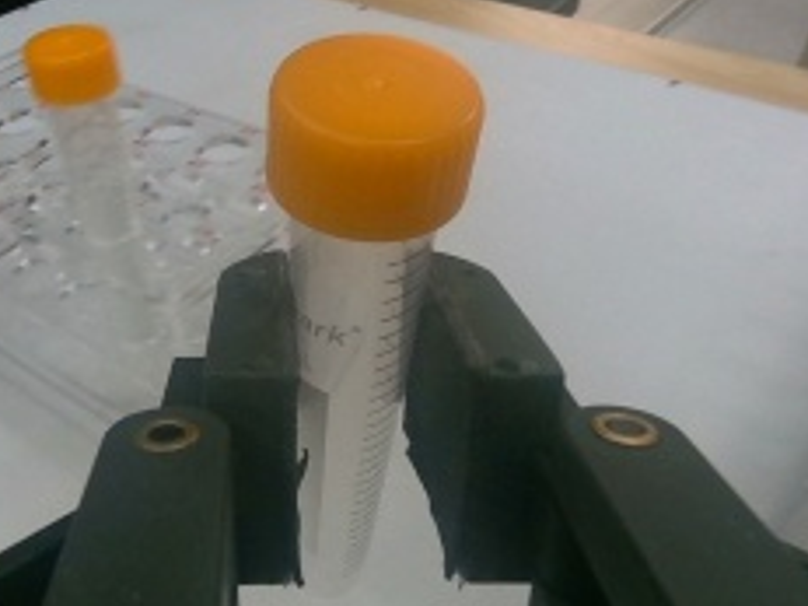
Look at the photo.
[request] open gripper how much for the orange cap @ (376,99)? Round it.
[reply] 2 cm.
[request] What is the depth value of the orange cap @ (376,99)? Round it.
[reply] 7 cm.
